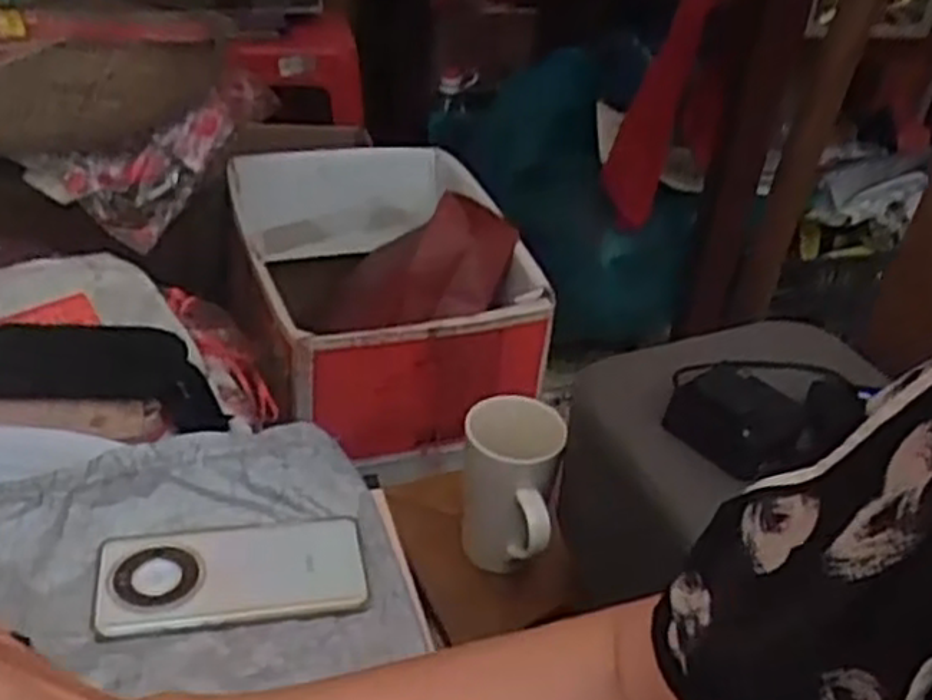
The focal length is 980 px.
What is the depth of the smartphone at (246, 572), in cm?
62.3
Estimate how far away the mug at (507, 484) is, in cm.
84.7
